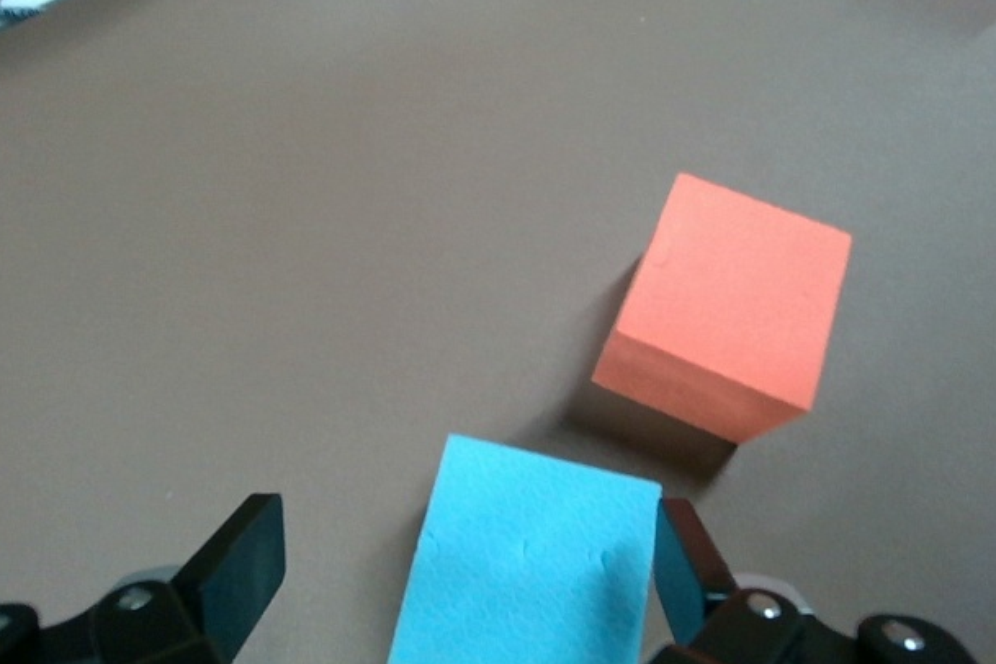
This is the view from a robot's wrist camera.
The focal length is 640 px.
> Claim one: the light blue block at pixel 529,586 sits left of the orange block at pixel 718,340. Claim two: the light blue block at pixel 529,586 sits right of the orange block at pixel 718,340. Which claim is false, the second claim or the first claim? Answer in JSON.
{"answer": "the second claim"}
> From the camera's own point of view, is the orange block at pixel 718,340 toward its right or left? Answer in JSON.
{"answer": "right"}
